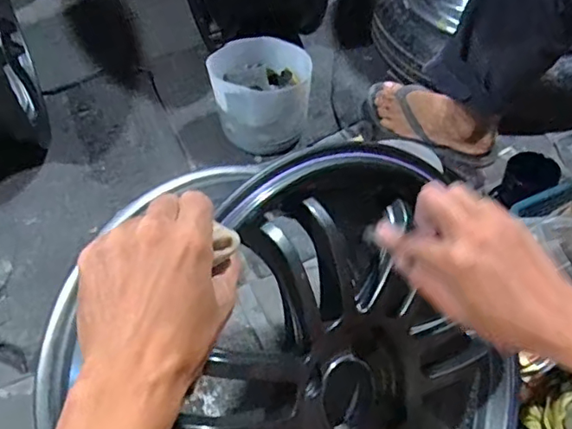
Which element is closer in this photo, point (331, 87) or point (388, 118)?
point (388, 118)

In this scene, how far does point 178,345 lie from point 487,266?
0.228 metres

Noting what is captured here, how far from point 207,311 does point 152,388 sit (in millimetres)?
53

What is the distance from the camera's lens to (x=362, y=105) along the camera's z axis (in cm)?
109.0

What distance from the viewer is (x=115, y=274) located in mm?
311

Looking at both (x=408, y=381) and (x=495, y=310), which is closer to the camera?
(x=495, y=310)

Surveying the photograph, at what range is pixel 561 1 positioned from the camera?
63.7 centimetres

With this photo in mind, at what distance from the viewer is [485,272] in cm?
40.2

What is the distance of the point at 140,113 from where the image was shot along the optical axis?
108.4cm

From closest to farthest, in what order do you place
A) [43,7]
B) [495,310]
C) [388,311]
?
[495,310]
[388,311]
[43,7]

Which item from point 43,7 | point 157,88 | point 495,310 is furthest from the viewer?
point 43,7

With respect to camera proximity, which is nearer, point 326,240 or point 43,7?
point 326,240

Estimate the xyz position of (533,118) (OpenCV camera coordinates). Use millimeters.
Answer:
(410, -158, 932)

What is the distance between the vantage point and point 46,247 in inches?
36.10

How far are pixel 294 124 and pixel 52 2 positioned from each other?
0.737 m

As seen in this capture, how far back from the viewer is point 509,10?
683 millimetres

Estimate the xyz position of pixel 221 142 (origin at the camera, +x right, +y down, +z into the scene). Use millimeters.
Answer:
(-128, -144, 1123)

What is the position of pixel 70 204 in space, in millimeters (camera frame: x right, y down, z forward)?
(-371, -17, 969)

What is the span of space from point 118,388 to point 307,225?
0.705ft

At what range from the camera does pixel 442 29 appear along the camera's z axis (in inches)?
37.34

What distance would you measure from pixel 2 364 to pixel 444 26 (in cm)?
87.3

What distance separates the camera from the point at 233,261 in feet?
1.236

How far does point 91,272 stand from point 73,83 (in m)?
0.943
